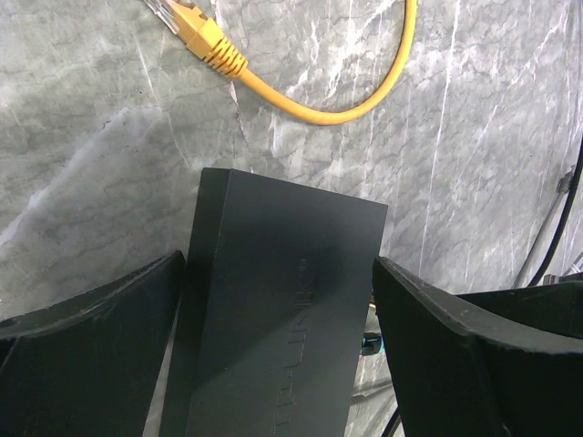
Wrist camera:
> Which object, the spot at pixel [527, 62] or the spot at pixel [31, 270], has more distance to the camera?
the spot at pixel [527, 62]
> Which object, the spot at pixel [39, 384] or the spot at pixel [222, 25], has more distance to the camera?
the spot at pixel [222, 25]
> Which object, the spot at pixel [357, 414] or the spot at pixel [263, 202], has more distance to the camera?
the spot at pixel [357, 414]
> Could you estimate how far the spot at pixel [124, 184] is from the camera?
136 millimeters
